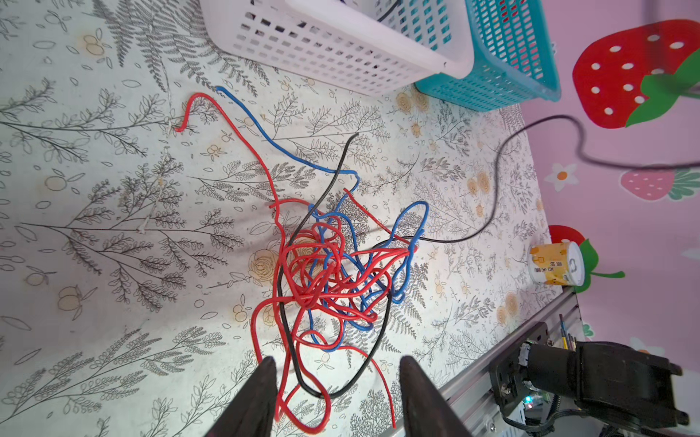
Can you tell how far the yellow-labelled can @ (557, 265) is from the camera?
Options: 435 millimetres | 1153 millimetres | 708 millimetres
435 millimetres
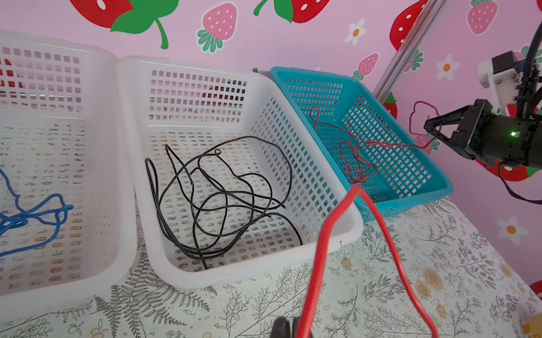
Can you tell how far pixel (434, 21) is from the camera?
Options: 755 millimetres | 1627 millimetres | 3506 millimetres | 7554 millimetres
755 millimetres
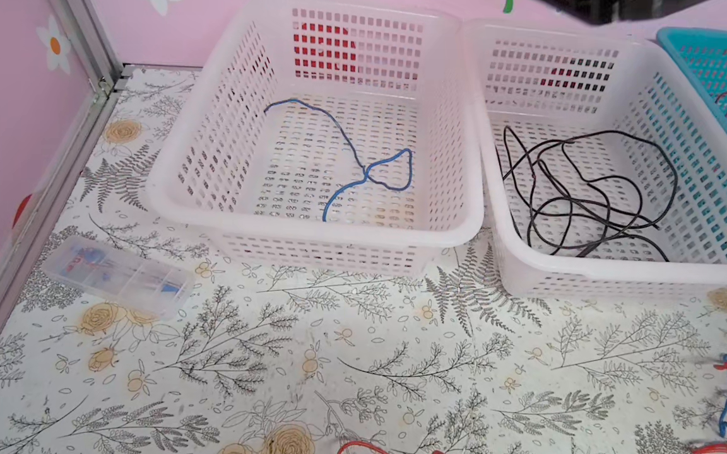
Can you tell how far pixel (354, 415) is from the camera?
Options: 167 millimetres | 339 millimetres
339 millimetres
